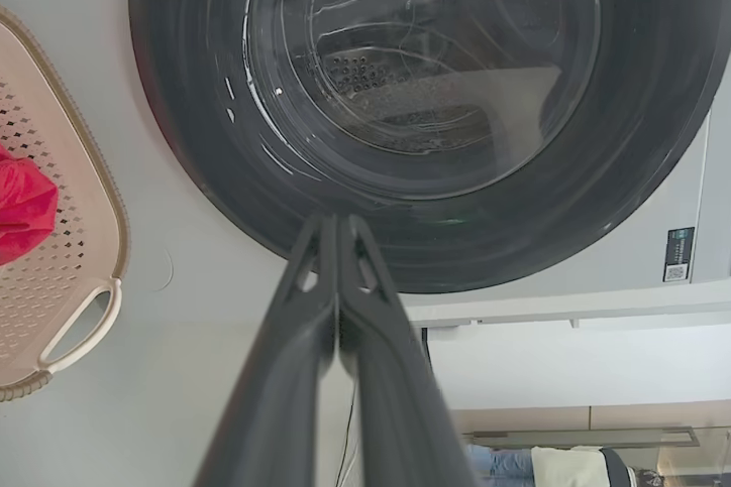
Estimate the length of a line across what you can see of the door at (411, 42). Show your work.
Actual span ≈ 47.0 cm
Edge pixels: (132, 42), (730, 42)
Apparent span = 730 - 132 = 598 px
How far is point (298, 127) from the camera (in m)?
0.485
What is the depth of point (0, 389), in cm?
31.6
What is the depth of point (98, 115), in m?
0.485
